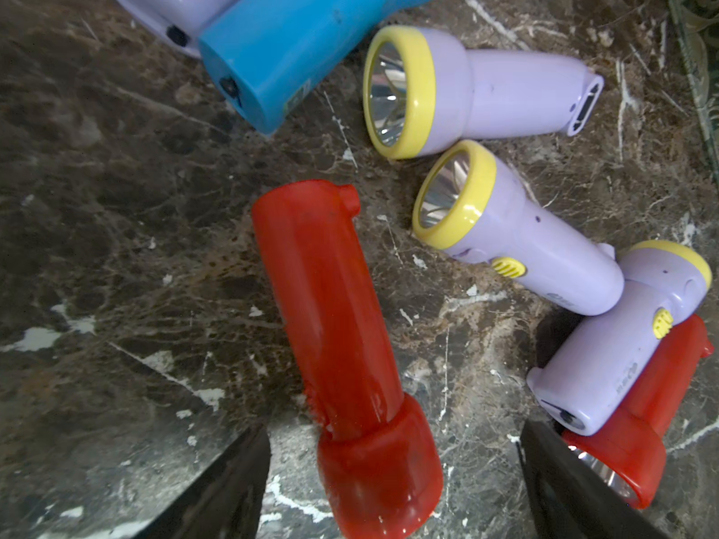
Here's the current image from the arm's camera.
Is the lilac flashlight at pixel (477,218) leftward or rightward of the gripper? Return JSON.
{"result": "right"}
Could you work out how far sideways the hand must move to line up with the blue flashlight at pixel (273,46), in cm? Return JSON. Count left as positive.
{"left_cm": 3.9}
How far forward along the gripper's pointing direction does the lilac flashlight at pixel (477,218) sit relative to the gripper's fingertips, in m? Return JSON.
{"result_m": 0.051}
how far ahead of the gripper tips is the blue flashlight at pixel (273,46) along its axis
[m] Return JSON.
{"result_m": 0.056}
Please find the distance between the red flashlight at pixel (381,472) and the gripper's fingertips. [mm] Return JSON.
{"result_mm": 17}
